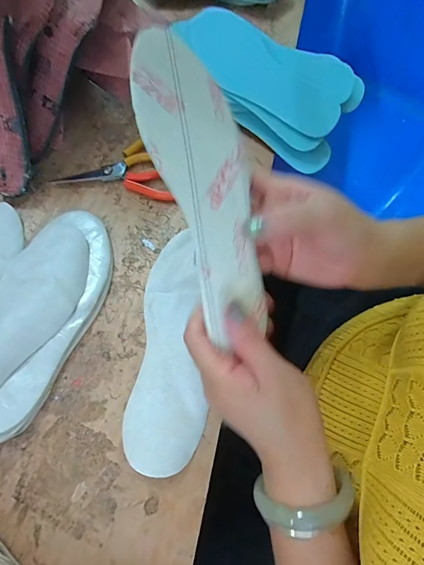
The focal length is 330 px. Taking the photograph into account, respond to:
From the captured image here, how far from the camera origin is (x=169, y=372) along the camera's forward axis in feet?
1.061

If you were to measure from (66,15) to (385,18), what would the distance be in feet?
2.692

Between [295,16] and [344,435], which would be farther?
[295,16]

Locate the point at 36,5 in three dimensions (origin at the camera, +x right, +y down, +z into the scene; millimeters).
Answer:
(-180, -285, 344)

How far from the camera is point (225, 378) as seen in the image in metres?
0.222

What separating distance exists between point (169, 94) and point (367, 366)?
0.273 metres

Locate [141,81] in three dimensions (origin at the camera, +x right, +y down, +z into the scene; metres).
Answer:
(-0.043, -0.123, 0.205)

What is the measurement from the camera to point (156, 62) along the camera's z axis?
0.690 feet

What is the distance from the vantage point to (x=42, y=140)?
425mm

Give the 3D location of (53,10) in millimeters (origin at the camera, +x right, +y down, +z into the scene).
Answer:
(-169, -290, 357)

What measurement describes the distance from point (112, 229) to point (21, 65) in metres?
0.194

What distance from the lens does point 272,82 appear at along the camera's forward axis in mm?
398

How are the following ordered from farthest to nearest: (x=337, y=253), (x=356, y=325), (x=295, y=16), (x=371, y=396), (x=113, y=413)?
(x=295, y=16), (x=356, y=325), (x=113, y=413), (x=371, y=396), (x=337, y=253)

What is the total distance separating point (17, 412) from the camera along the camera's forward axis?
0.309 meters

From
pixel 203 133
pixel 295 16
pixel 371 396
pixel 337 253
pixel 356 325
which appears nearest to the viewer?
pixel 203 133

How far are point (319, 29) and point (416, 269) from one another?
0.957m

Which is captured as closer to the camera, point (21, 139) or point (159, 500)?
point (159, 500)

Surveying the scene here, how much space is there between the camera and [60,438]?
31.2 cm

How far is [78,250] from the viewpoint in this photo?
1.211ft

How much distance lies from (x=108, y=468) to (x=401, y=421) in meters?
0.245

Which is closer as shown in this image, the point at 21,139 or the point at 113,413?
the point at 113,413

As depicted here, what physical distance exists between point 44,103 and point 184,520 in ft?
1.554

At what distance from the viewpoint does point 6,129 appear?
37.3 centimetres
